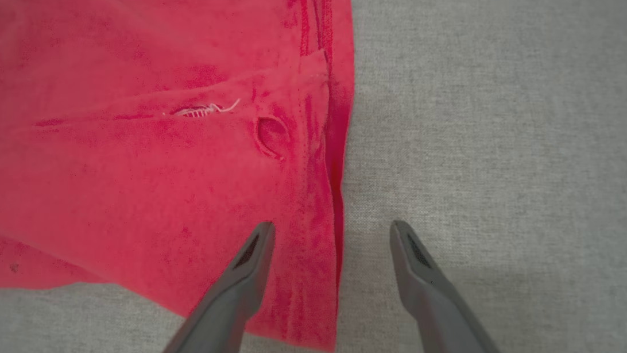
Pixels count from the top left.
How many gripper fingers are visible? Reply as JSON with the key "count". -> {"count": 2}
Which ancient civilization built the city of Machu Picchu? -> The Inca
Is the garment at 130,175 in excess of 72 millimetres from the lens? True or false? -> true
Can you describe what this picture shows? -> A piece of red fabric with a small hole and some light stitching lies on a grey cloth-like surface, with two dark gripper fingers reaching in from the bottom.
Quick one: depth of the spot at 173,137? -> about 142 millimetres
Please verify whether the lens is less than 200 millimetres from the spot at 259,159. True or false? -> true
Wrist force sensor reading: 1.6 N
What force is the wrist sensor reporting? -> 1.6 N
